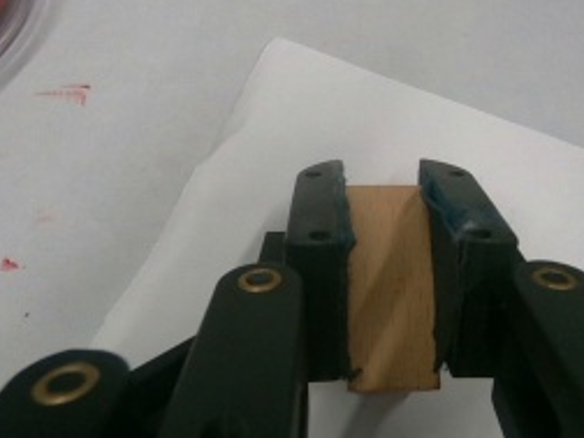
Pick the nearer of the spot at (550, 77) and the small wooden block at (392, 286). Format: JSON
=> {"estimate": "small wooden block at (392, 286)"}
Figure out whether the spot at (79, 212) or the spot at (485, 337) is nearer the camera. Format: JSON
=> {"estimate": "spot at (485, 337)"}
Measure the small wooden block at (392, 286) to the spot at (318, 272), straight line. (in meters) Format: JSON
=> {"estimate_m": 0.017}
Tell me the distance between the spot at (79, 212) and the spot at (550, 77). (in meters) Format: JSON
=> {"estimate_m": 0.116}
